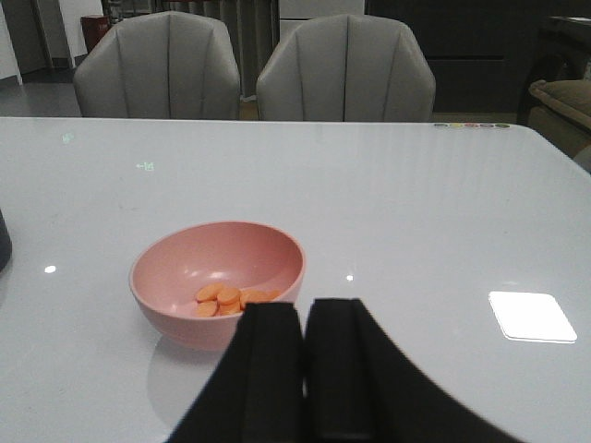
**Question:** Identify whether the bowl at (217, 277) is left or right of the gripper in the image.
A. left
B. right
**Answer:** A

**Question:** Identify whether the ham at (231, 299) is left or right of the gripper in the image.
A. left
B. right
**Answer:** A

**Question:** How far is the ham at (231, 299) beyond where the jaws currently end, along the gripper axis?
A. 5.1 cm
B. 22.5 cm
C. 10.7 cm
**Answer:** B

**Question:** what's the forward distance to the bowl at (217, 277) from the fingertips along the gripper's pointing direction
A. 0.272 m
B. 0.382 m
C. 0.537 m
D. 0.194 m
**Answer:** A

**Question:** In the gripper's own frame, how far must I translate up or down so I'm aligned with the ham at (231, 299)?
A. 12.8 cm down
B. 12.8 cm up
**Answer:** A

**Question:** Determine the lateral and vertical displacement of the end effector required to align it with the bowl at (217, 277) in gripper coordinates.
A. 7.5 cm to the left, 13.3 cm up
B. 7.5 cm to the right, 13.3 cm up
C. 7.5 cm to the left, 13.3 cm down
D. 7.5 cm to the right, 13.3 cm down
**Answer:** C

